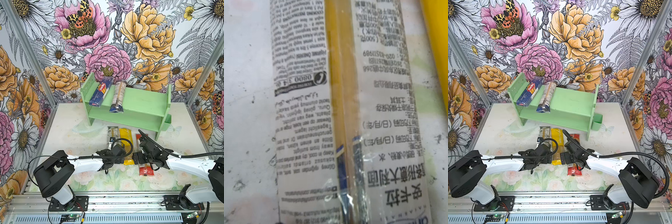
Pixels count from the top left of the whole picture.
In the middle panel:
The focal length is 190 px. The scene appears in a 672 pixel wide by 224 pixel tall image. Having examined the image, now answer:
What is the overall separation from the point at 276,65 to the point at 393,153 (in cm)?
7.5

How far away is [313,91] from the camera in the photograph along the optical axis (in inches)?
4.03

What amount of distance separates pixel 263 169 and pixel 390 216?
0.08 metres

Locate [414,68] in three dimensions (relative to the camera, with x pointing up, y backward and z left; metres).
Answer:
(0.029, -0.130, -0.055)

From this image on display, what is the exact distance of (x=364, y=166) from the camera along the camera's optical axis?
3.55 inches

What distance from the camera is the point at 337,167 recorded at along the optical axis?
0.303ft

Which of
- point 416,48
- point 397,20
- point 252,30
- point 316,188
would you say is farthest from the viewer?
point 252,30

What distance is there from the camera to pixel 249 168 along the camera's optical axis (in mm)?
132

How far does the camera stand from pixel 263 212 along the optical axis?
0.12 meters

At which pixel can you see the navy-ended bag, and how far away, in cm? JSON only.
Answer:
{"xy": [353, 136], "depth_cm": 9.3}

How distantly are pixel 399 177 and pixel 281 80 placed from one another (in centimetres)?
7.6

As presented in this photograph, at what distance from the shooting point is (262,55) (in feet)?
0.49

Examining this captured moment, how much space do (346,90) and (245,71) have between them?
3.15 inches

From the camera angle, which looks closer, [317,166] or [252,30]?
[317,166]

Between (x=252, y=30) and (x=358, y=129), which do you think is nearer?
(x=358, y=129)

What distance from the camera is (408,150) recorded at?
94mm

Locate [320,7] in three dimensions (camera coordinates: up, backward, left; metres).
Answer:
(0.052, -0.113, 0.007)

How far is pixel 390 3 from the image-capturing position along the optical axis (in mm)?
114
